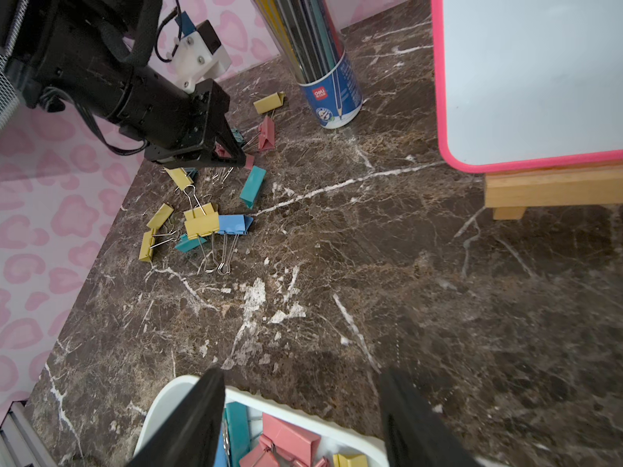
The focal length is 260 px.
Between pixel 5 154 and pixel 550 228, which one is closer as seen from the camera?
pixel 550 228

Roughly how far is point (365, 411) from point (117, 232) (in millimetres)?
588

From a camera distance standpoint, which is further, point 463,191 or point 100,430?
point 100,430

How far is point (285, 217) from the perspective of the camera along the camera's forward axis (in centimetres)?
33.8

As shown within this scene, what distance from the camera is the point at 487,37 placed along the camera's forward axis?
15.0cm

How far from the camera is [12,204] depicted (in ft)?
1.55

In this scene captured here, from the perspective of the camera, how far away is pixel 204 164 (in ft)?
0.90

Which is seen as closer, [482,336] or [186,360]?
[482,336]

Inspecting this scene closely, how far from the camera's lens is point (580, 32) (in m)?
0.14

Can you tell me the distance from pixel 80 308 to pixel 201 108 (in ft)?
1.65

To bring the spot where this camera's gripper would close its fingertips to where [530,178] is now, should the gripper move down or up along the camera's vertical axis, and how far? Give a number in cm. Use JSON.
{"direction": "up", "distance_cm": 8.3}

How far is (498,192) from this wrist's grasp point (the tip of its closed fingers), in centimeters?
17.4

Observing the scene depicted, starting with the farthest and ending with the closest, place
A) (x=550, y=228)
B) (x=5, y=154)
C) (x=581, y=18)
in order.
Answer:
(x=5, y=154), (x=550, y=228), (x=581, y=18)

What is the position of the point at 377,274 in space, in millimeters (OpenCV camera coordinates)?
(63, 37, 255)

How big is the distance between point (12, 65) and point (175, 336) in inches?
11.76

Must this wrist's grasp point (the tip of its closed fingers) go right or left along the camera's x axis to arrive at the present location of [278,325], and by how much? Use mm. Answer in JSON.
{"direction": "left", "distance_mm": 31}

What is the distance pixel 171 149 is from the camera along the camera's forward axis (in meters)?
0.26

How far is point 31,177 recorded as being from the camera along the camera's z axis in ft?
1.62

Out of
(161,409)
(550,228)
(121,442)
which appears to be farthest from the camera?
(121,442)

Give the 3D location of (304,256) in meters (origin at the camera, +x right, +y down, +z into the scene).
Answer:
(-0.008, 0.025, 0.301)

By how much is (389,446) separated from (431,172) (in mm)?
242

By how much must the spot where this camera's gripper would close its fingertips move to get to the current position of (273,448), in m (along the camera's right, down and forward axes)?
(-0.028, 0.124, 0.131)

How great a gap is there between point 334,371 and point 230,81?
1.899 ft

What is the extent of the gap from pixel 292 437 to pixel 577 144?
27.7 centimetres

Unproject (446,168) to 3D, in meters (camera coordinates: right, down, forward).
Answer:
(0.132, -0.060, 0.266)

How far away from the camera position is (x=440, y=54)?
0.16m

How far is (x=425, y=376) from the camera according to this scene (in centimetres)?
20.7
